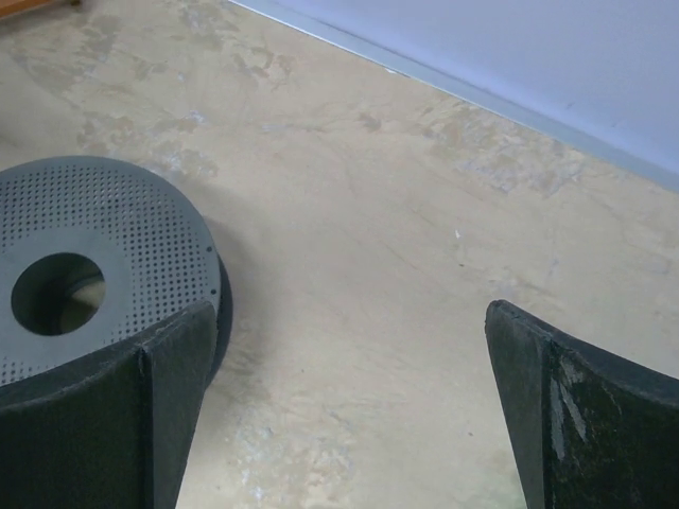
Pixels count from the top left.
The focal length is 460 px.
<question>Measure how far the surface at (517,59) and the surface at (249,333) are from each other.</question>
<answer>35.3 cm</answer>
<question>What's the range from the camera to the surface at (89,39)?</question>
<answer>44.8 cm</answer>
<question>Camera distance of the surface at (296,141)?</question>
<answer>42.6 cm</answer>
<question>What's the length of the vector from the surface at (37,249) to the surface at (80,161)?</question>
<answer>6.8 cm</answer>
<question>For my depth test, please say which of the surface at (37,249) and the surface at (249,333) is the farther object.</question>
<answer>The surface at (249,333)</answer>
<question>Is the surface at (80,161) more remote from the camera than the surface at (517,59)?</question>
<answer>No</answer>
